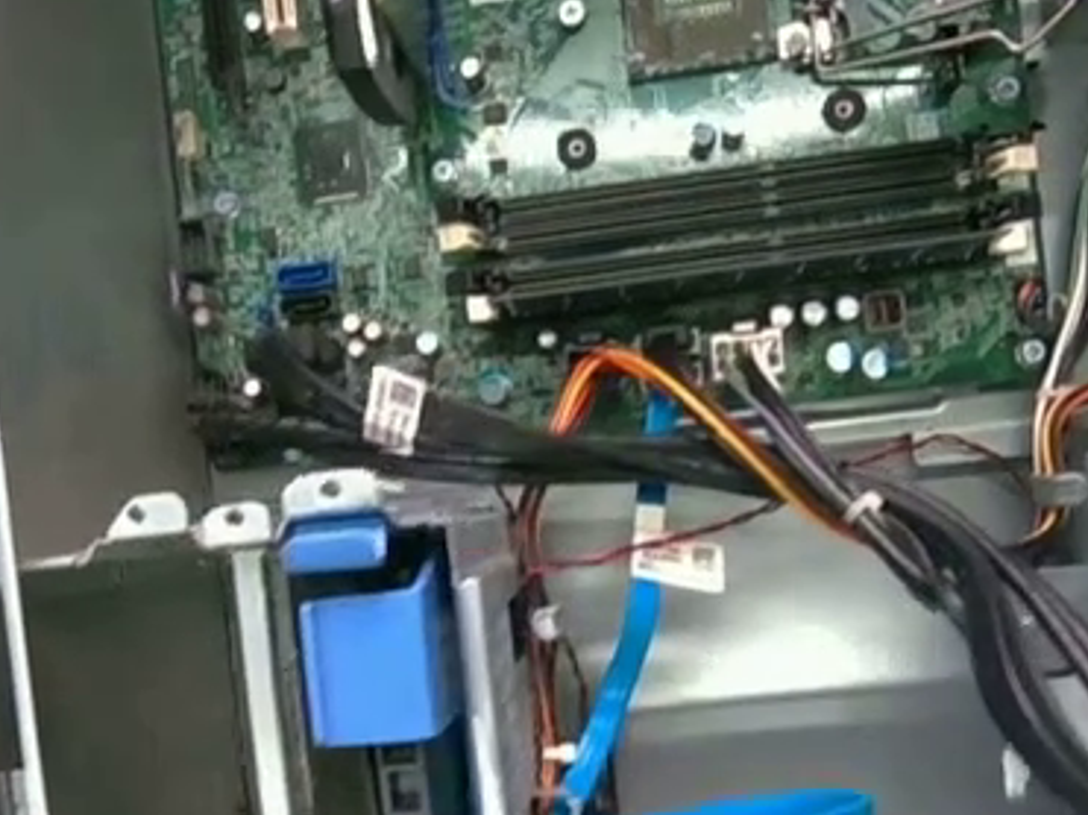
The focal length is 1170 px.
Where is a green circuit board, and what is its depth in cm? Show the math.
Pixel: (567, 10)
Endpoints: (173, 143), (1025, 89)
Size in pixels = √((1025 - 173)² + (143 - 89)²) = 854 px
Real size ≈ 24.3 cm
Distance from the camera = focal length · real size / size in pixels = 1170 · 24.3 / 854 = 33.3 cm
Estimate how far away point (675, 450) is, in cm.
28.6
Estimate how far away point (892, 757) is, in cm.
34.8
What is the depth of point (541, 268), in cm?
33.0
